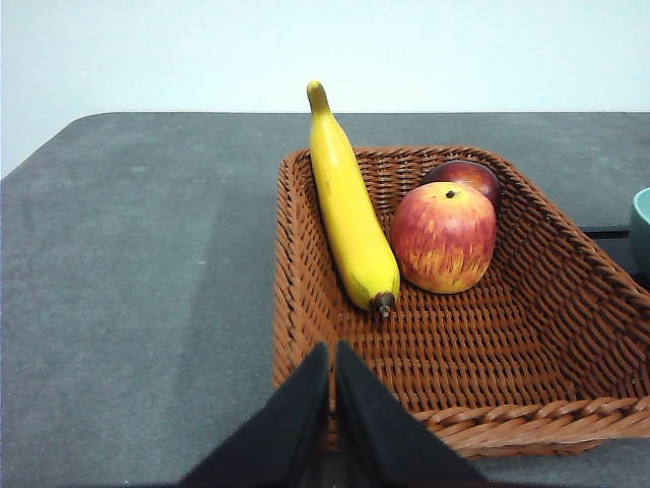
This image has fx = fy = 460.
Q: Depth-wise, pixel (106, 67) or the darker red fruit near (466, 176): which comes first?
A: the darker red fruit near (466, 176)
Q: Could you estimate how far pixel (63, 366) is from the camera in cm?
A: about 27.3 cm
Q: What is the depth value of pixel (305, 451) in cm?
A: about 8.2 cm
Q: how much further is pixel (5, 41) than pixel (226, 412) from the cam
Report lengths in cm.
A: about 40.0 cm
